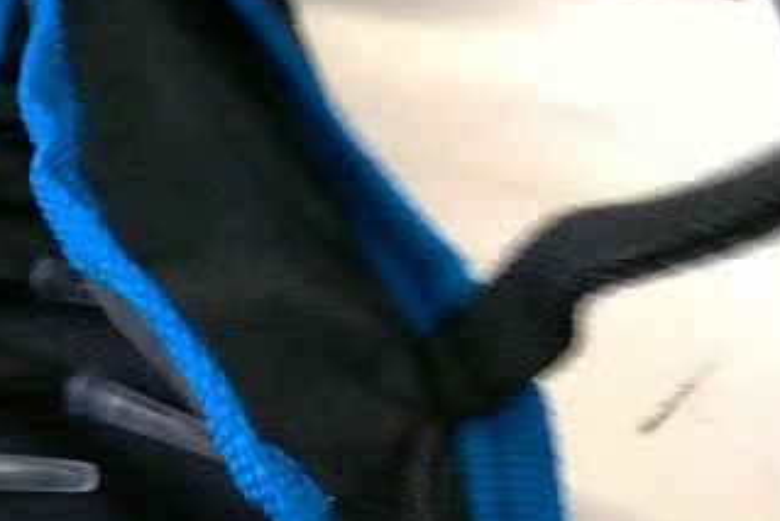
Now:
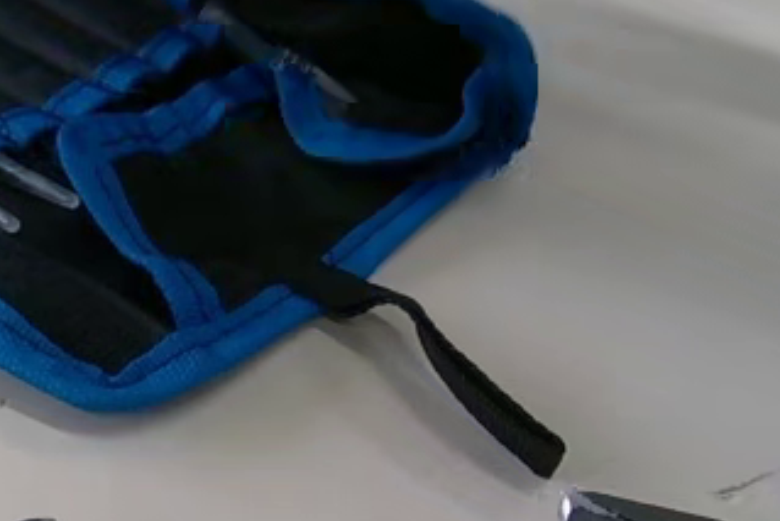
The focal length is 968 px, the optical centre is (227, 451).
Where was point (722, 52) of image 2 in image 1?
out of view
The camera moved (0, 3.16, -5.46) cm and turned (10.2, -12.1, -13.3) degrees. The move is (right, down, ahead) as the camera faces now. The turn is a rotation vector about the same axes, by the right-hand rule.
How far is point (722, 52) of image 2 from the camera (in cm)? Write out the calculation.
Match in image 1: out of view, so can't triangulate
Depth by eye: about 30.5 cm
